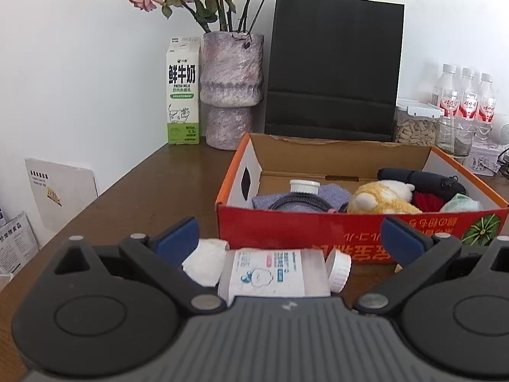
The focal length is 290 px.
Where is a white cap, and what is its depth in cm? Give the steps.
Position in the image: (296, 185)
Endpoints: (289, 185), (318, 187)
Span in pixels = sqrt((318 - 289)**2 + (187 - 185)**2) = 29 px
True span ~ 3.9 cm
Distance = focal length * true span / span in pixels = 290 * 3.9 / 29 = 39.0 cm
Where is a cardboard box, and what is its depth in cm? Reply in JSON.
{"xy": [334, 165], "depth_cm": 48.2}
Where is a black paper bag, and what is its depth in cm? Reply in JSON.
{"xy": [336, 50], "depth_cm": 52.6}
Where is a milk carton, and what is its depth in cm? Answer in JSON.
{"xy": [183, 52], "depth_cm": 55.1}
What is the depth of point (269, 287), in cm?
19.5
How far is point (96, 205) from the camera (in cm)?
33.8
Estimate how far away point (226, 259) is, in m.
0.223
